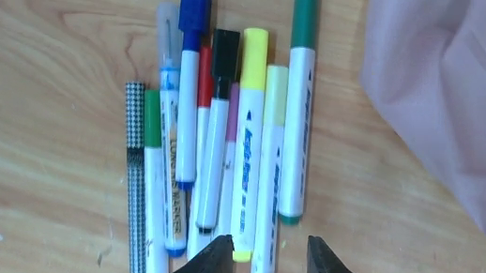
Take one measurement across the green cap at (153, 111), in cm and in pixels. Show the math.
Actual size ~ 3.0 cm
Edges: (153, 90), (153, 146)
Size in pixels = 146 - 90 = 56 px
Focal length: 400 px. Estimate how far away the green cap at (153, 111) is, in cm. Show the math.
Distance = focal length * actual size / size in pixels = 400 * 3.0 / 56 = 21.4 cm
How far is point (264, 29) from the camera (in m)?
0.21
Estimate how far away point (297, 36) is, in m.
0.20
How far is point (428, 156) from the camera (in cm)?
17.6
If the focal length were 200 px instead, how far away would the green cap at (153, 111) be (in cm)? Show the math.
Distance = focal length * actual size / size in pixels = 200 * 3.0 / 56 = 10.7 cm
